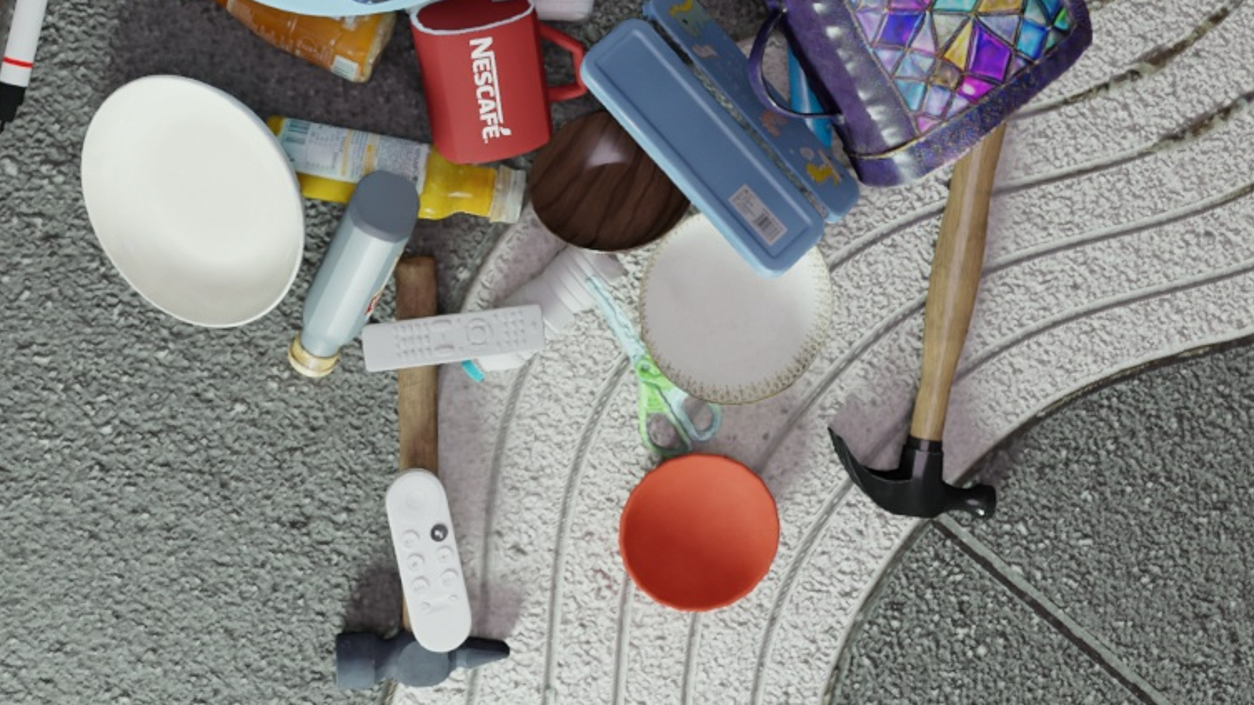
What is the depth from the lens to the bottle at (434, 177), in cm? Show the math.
Opposite edges: (274, 134), (525, 182)
True size across the line of sight ≈ 18.2 cm
Size in the image = √((525 − 274)² + (182 − 134)²) = 256 px
Focal length ≈ 1530 px
Depth = focal length × true size ÷ size in the image = 1530 × 18.2 ÷ 256 = 108.8 cm
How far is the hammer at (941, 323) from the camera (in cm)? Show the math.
Opposite edges: (995, 128), (983, 517)
True size across the line of sight ≈ 29.3 cm
Size in the image = √((995 − 983)² + (517 − 128)²) = 389 px
Depth = focal length × true size ÷ size in the image = 1530 × 29.3 ÷ 389 = 115.2 cm
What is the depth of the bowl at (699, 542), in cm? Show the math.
Opposite edges: (618, 532), (780, 532)
True size across the line of sight ≈ 12.2 cm
Size in the image = 780 − 618 = 162 px
Depth = focal length × true size ÷ size in the image = 1530 × 12.2 ÷ 162 = 115.2 cm
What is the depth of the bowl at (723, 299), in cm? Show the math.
Opposite edges: (639, 310), (832, 310)
True size across the line of sight ≈ 14.1 cm
Size in the image = 832 − 639 = 193 px
Depth = focal length × true size ÷ size in the image = 1530 × 14.1 ÷ 193 = 111.8 cm
